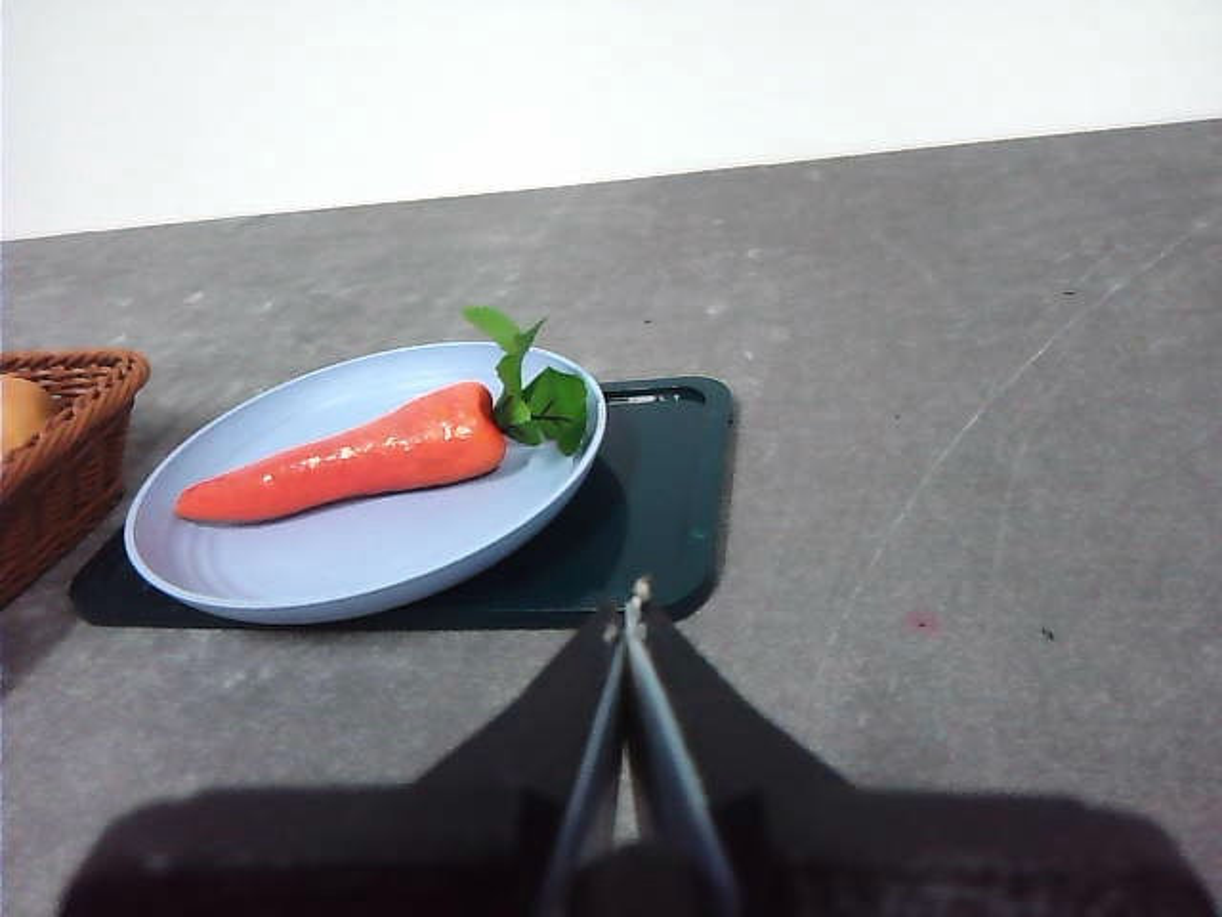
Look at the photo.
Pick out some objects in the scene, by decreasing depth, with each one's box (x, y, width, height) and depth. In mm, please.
yellow bread roll: [0, 374, 57, 79]; 379 mm
brown wicker basket: [0, 350, 149, 258]; 373 mm
orange toy carrot: [176, 308, 410, 215]; 362 mm
dark green tray: [71, 376, 662, 254]; 359 mm
light blue oval plate: [124, 342, 483, 283]; 348 mm

